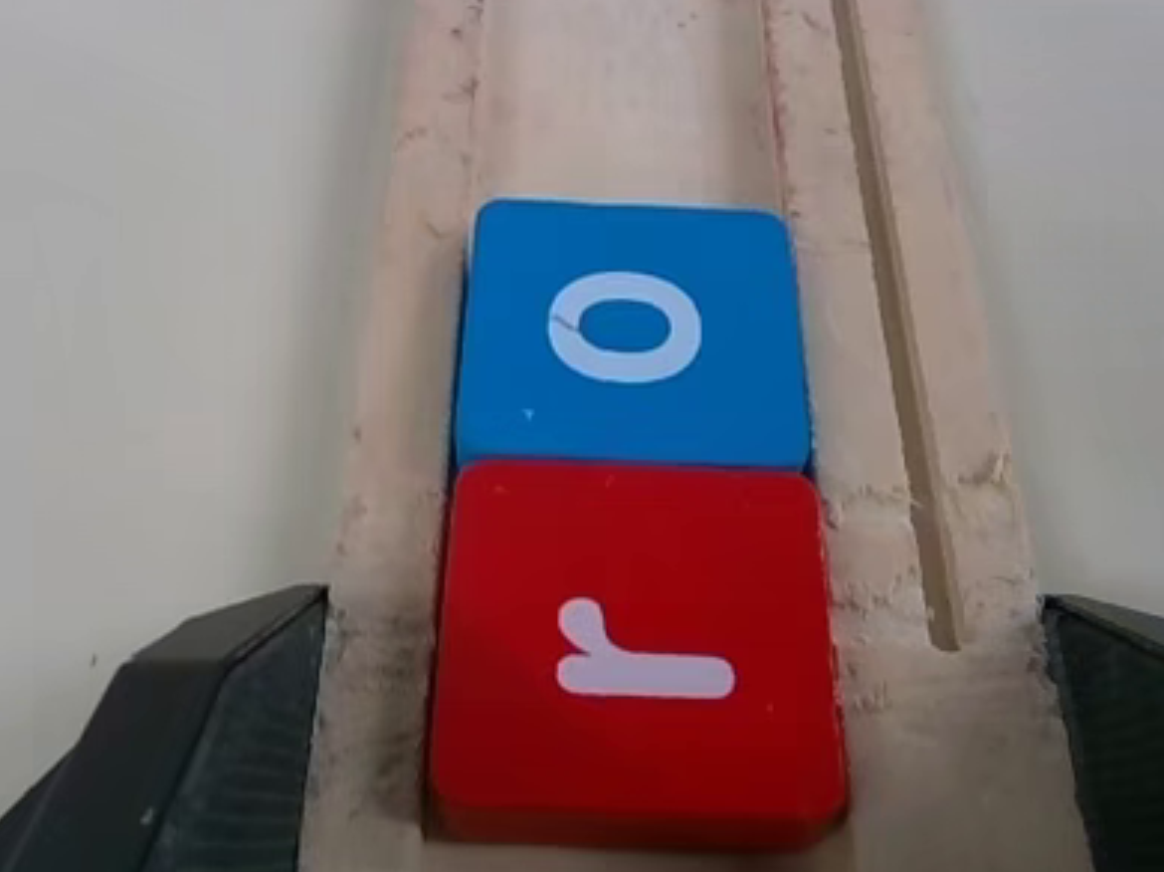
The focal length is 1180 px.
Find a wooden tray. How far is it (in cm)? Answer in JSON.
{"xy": [661, 19], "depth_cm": 14.2}
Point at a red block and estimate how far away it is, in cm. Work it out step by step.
Position in the image: (637, 691)
Opposite edges: (440, 649), (831, 661)
Span in the image = sqrt((831 - 440)^2 + (661 - 649)^2) = 391 px
Real span ≈ 3.0 cm
Depth = focal length * real span / span in the image = 1180 * 3.0 / 391 = 9.1 cm
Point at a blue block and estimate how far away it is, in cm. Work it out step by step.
Position in the image: (628, 332)
Opposite edges: (462, 332), (796, 338)
Span in the image = sqrt((796 - 462)^2 + (338 - 332)^2) = 334 px
Real span ≈ 3.0 cm
Depth = focal length * real span / span in the image = 1180 * 3.0 / 334 = 10.6 cm
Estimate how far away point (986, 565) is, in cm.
10.3
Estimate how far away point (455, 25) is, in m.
0.14
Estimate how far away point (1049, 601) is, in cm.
10.1
